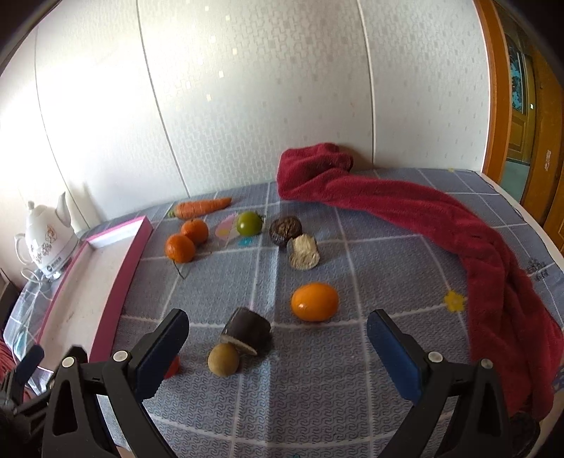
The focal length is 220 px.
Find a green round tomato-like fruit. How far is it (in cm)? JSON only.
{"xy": [249, 222], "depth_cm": 27.4}
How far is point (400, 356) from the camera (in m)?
0.068
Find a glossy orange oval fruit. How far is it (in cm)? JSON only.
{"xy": [314, 302], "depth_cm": 16.7}
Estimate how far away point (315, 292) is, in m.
0.171
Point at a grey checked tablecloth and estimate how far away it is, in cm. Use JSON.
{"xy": [317, 387], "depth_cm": 13.8}
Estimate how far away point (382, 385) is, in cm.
12.6
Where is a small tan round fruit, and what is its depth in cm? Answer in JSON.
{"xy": [223, 359], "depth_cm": 14.7}
